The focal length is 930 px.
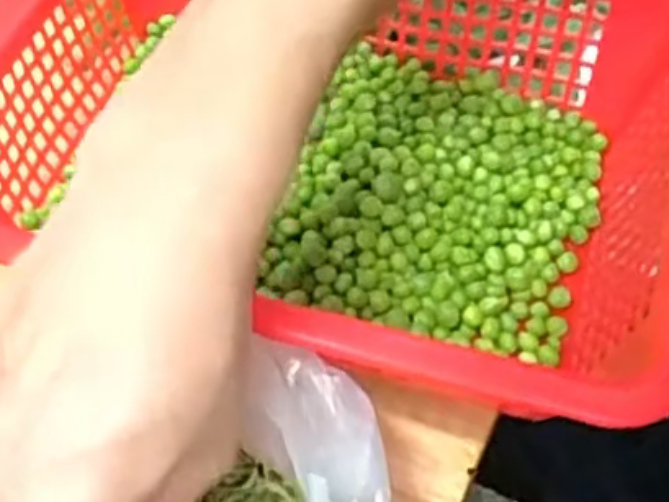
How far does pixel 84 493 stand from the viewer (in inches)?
9.62

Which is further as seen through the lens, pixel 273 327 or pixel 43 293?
pixel 273 327

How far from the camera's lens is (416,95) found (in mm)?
452

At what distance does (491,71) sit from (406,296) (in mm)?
130

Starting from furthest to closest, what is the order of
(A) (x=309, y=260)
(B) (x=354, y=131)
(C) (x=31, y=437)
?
(B) (x=354, y=131)
(A) (x=309, y=260)
(C) (x=31, y=437)

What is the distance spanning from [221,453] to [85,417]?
0.049 m

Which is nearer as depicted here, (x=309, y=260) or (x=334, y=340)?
(x=334, y=340)

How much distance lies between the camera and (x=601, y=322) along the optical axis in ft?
1.214

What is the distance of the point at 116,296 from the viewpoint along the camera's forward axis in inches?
10.07

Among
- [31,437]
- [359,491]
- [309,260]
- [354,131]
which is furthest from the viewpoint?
[354,131]

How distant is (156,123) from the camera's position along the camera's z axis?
0.865 ft

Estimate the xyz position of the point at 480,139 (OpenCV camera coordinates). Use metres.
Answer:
(0.068, -0.052, 0.433)

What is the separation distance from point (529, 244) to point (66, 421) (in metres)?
0.228

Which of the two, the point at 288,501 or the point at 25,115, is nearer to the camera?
the point at 288,501

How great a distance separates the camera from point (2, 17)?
15.75 inches

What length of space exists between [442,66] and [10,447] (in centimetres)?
29.1

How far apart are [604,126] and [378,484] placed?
0.757 ft

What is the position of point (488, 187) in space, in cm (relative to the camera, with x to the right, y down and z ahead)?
(6.9, -2.9, 41.9)

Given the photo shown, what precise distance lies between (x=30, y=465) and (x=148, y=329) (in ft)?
0.148

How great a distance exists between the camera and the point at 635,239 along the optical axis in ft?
1.193

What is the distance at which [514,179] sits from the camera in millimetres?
424

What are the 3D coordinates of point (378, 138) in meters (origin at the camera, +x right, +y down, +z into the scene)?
(0.020, -0.052, 0.429)

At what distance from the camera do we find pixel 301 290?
1.267 feet
